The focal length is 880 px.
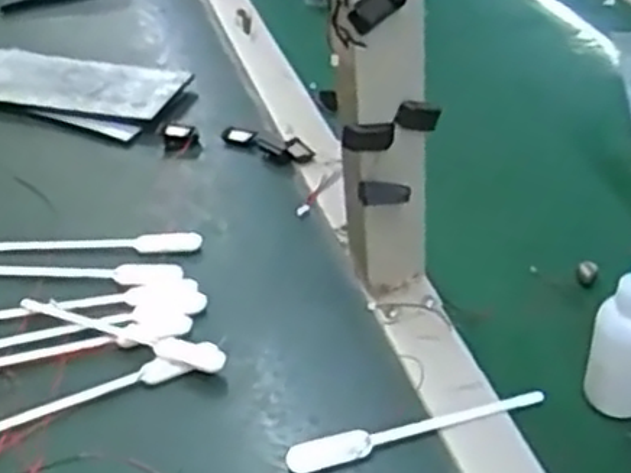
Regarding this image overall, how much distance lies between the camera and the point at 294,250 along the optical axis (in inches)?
23.72

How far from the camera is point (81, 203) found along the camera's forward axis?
2.152ft

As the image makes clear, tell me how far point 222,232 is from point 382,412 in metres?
0.188

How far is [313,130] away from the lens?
70.3cm

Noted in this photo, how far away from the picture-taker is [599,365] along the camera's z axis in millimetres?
469

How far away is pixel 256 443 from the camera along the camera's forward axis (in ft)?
1.597

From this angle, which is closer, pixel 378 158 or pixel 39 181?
pixel 378 158

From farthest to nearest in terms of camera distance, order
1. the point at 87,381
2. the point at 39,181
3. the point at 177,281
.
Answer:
the point at 39,181 → the point at 177,281 → the point at 87,381

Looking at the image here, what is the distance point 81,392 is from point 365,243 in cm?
18.3

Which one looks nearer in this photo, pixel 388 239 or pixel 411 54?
pixel 411 54

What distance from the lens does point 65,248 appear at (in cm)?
61.2

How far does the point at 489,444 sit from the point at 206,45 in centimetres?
50.5

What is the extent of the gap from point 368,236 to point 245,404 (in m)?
0.120

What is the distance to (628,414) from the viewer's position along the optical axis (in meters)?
0.481

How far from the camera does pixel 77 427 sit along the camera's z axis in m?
0.506

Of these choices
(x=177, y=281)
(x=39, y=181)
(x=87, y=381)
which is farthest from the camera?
(x=39, y=181)

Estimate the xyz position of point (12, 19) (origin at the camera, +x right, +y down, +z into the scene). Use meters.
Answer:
(-0.306, -0.220, 0.912)

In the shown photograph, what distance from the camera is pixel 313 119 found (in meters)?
0.717

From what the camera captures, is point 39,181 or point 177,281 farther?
point 39,181

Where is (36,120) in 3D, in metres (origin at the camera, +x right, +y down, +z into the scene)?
(-0.225, -0.095, 0.735)

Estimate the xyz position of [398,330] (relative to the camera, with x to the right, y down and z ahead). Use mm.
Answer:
(51, 58, 543)

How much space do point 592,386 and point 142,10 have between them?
610mm

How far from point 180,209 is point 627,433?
0.336 meters
